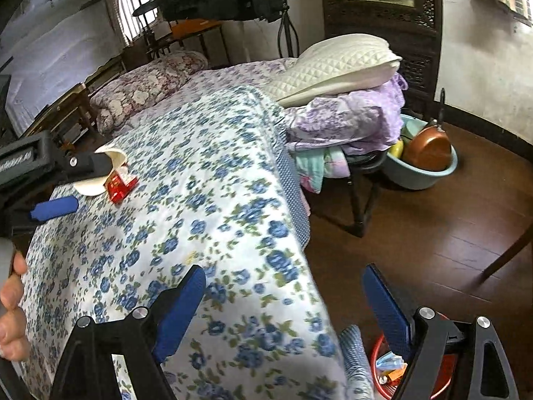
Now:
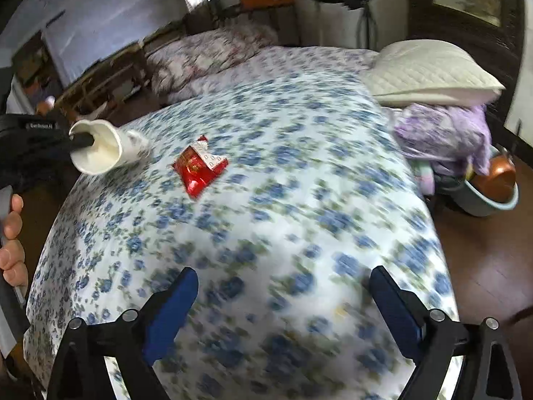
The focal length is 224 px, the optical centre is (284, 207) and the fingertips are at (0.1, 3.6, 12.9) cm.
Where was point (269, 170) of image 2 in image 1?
[161, 178]
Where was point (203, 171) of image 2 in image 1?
[121, 186]
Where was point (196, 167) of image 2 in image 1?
[116, 183]
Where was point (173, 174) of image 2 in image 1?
[106, 194]
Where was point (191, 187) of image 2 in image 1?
[112, 198]
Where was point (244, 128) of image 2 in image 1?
[152, 151]
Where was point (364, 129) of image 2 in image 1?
[234, 130]
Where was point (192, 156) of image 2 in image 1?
[114, 176]
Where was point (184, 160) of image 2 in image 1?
[109, 180]
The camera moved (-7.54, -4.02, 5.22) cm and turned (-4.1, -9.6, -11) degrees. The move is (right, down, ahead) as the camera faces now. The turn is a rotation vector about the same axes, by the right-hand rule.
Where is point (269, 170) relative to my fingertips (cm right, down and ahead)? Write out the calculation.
Same point in image 1: (161, 178)
Lens distortion: too large to triangulate
Estimated depth: about 18.3 cm
Right of the camera = (x - centre x) * depth / focal length = (269 - 284) * 18.3 / 224 = -1.2 cm
Down from the camera = (y - centre y) * depth / focal length = (170 - 207) * 18.3 / 224 = -3.0 cm
From the fingertips = (right, down, depth) - fingertips = (-1.2, -3.0, 18.3) - (0.1, 3.6, 12.9) = (-1.3, -6.6, 5.4) cm
Between the fingers? no
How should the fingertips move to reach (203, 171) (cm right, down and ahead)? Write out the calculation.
Same point in image 1: (121, 186)
Lens distortion: too large to triangulate
Estimated depth: about 18.0 cm
Right of the camera: about -6.9 cm
Down from the camera: about -3.0 cm
From the fingertips = (right, down, depth) - fingertips = (-6.9, -3.0, 18.0) - (0.1, 3.6, 12.9) = (-7.0, -6.6, 5.1) cm
Between the fingers? no
